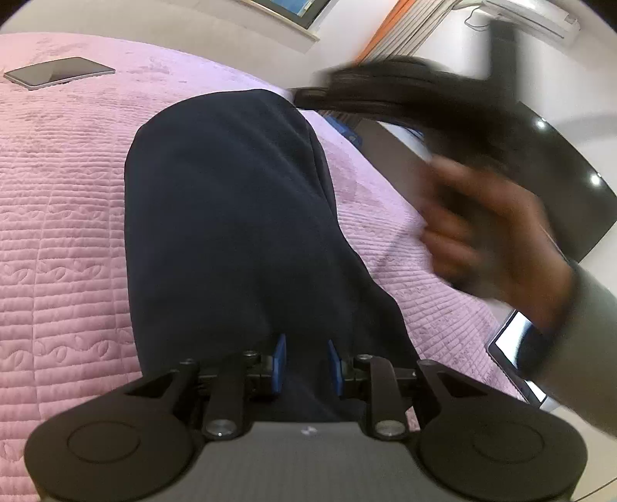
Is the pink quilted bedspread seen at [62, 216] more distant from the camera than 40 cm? No.
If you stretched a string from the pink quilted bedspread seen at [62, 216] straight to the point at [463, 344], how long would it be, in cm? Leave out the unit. 59.5
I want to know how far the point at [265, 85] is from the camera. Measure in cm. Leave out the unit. 102.6
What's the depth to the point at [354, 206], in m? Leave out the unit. 0.577
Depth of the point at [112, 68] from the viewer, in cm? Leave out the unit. 41.9
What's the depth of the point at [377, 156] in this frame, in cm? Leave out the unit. 210.8
